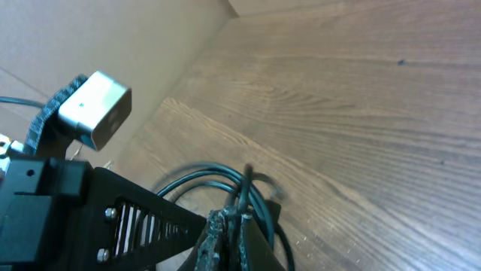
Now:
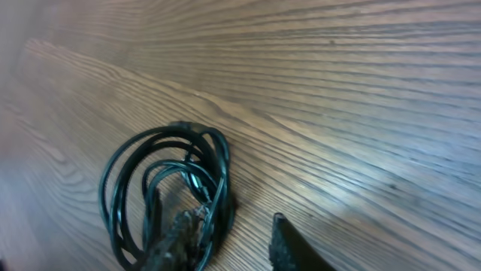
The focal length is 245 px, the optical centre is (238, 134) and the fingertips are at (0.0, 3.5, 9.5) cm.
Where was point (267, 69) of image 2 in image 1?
[382, 170]
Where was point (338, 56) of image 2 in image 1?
[448, 174]
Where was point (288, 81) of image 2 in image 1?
[401, 183]
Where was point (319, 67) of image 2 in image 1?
[429, 178]
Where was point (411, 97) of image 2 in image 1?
out of view
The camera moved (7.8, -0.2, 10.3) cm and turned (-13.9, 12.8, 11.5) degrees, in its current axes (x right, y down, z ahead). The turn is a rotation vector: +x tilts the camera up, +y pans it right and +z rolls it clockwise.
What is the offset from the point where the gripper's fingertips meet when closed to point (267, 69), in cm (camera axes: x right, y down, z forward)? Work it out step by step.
Match in image 1: (382, 170)
Lens distortion: small
Corrected for the turn = (382, 170) rotated by (13.9, -12.8, -11.5) degrees = (315, 88)
Disparity in x = 315 − 267 = 48 px
Pixels from centre = 315 − 238 = 77 px
Depth = (focal length × move right − pixels from centre × move ahead) / disparity = (245 × 7.8 − 77 × 10.3) / 48 = (1911 − 793.1) / 48 = 1117.9 / 48 = 23.3 cm
Right of the camera = (x − centre x) × depth / focal length = (267 − 238) × 23.3 / 245 = 2.8 cm
Down from the camera = (y − centre y) × depth / focal length = (69 − 134) × 23.3 / 245 = -6.2 cm
From the fingertips = (right, down, depth) − fingertips = (2.8, -6.2, 23.3) − (0.0, 3.5, 9.5) = (2.8, -9.7, 13.8) cm
Would closing now pinch that exact spot? no
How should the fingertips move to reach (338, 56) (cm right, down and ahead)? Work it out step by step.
Match in image 1: (448, 174)
Lens distortion: small, but the shift is too small to rely on once the turn is undone
Depth ≈ 19.2 cm
Right of the camera = (x − centre x) × depth / focal length = (338 − 238) × 19.2 / 245 = 7.8 cm
Down from the camera = (y − centre y) × depth / focal length = (56 − 134) × 19.2 / 245 = -6.1 cm
From the fingertips = (right, down, depth) − fingertips = (7.8, -6.1, 19.2) − (0.0, 3.5, 9.5) = (7.8, -9.6, 9.7) cm
Would closing now pinch that exact spot? no
